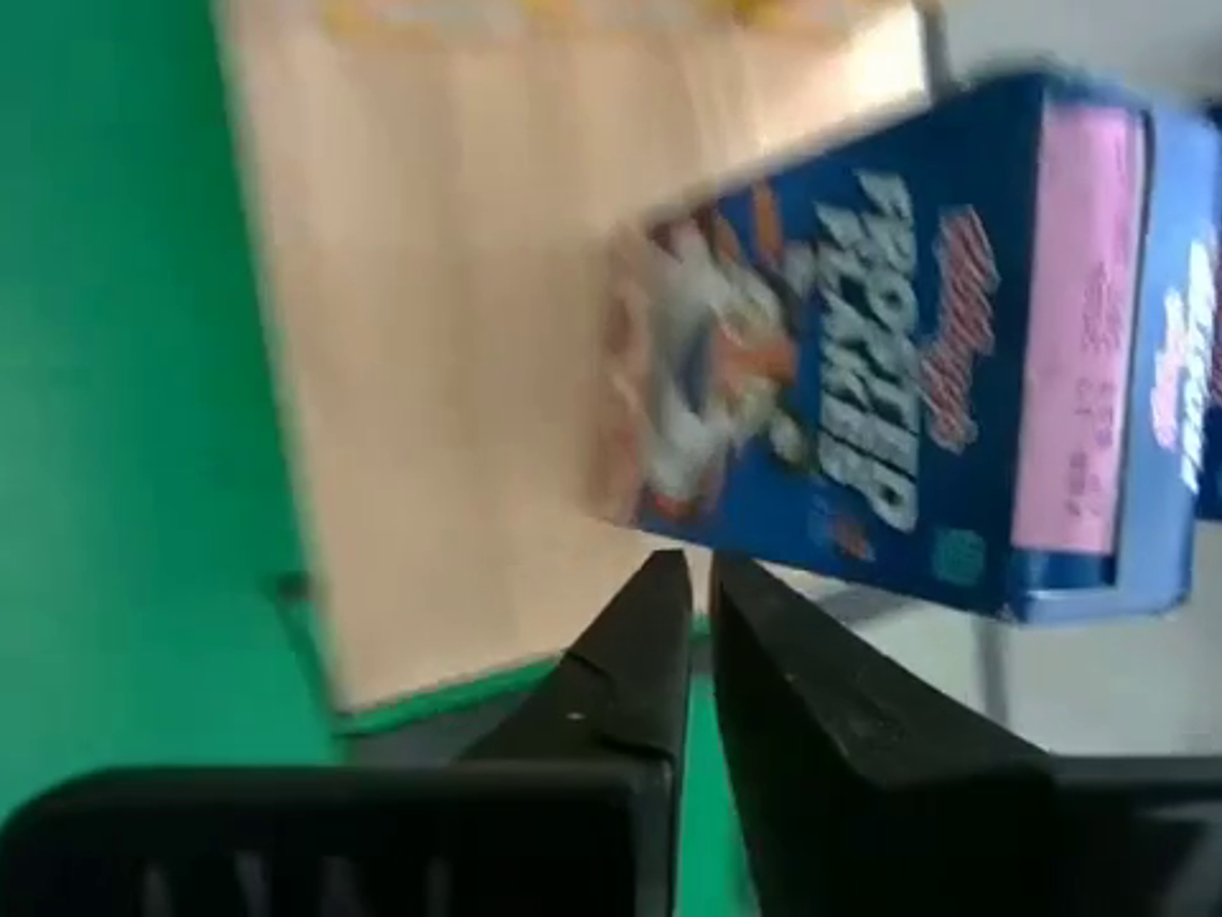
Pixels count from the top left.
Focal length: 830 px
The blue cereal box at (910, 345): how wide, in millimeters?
Around 69 millimeters
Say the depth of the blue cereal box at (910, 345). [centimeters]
Around 12.0 centimeters
